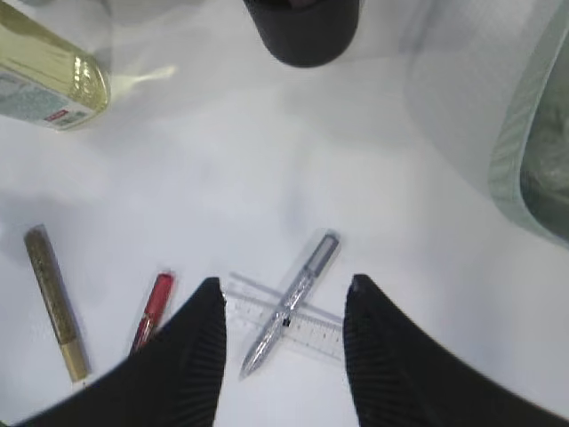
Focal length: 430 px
Is the plastic sheet @ (546,182) less than 600 mm from where the fingers end? (Y/N)
Y
